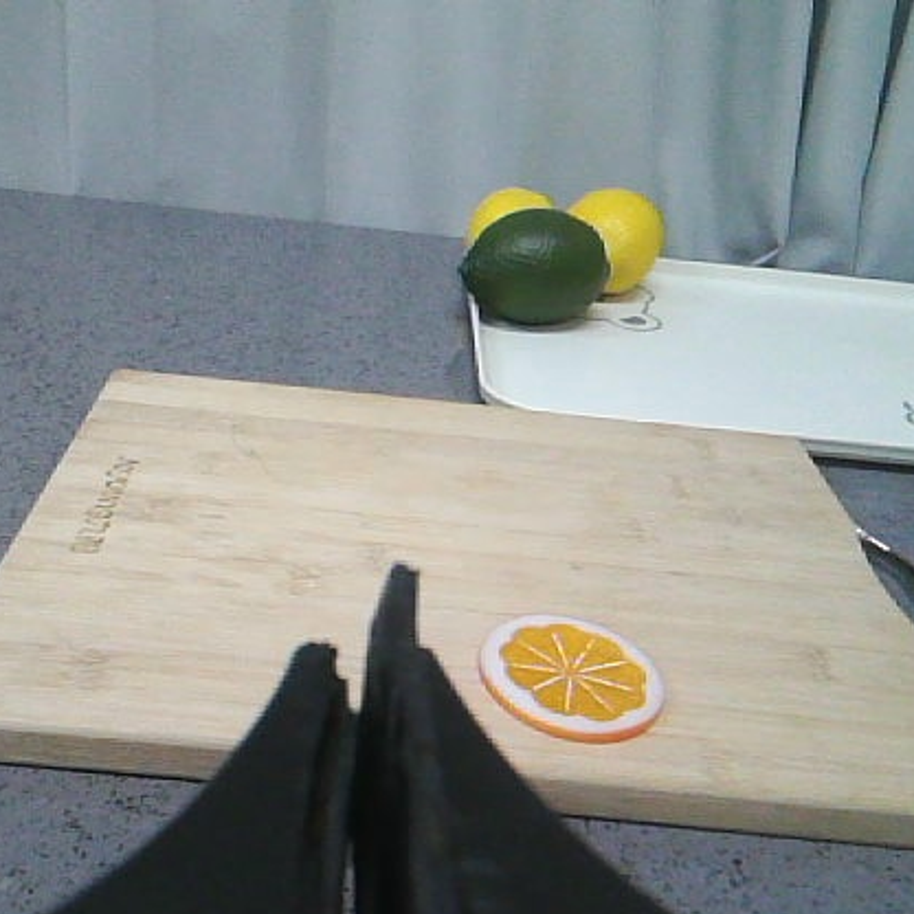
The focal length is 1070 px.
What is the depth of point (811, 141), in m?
0.765
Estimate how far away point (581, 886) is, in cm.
7.4
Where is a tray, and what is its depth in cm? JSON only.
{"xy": [860, 368], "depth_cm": 64.6}
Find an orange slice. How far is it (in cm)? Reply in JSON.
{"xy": [561, 671], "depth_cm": 34.4}
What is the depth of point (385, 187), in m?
0.797
